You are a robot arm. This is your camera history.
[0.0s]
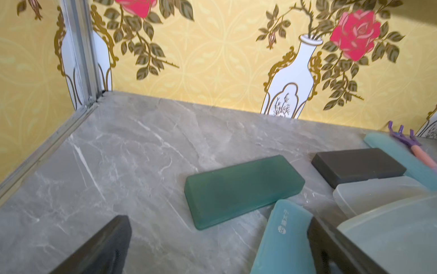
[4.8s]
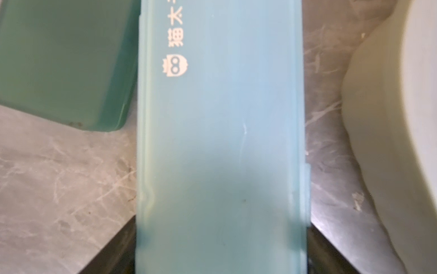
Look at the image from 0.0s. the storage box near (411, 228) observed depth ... 31.6 centimetres
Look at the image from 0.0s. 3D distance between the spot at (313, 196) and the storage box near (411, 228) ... 14.8 centimetres
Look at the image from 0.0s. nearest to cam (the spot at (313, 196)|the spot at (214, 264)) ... the spot at (214, 264)
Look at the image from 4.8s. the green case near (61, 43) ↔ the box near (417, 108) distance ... 15.1 centimetres
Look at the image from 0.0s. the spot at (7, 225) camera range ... 22.3 centimetres
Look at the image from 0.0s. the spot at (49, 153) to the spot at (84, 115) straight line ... 11.7 centimetres
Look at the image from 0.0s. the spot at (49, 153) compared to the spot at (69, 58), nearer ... the spot at (49, 153)
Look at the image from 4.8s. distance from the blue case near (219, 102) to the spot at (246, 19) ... 3.7 centimetres
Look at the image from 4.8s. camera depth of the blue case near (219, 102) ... 8.0 centimetres
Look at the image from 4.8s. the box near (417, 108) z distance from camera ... 5.7 centimetres
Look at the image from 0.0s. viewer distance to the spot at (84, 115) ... 39.8 centimetres
